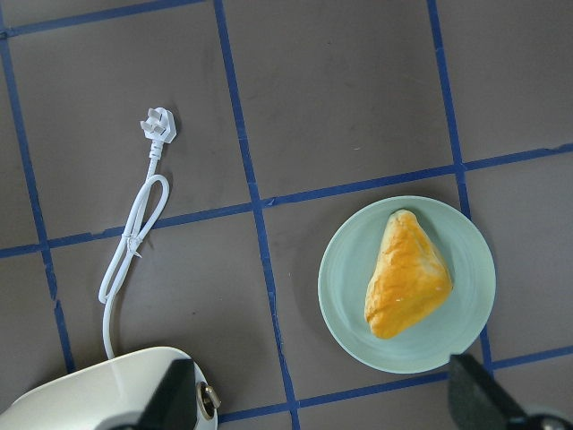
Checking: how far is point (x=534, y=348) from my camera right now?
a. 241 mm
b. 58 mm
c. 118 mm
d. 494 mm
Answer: d. 494 mm
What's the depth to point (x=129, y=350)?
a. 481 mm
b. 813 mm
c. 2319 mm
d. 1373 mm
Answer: a. 481 mm
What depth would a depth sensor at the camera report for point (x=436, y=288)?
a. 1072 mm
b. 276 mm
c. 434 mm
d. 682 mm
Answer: c. 434 mm
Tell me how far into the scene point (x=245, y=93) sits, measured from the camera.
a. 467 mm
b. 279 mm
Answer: a. 467 mm
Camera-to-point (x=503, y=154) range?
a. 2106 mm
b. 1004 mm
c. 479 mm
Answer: c. 479 mm
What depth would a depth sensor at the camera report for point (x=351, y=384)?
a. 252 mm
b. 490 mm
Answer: b. 490 mm
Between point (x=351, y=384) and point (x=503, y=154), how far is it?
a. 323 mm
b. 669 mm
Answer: a. 323 mm
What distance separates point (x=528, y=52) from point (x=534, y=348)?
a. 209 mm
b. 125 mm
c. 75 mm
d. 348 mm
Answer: d. 348 mm
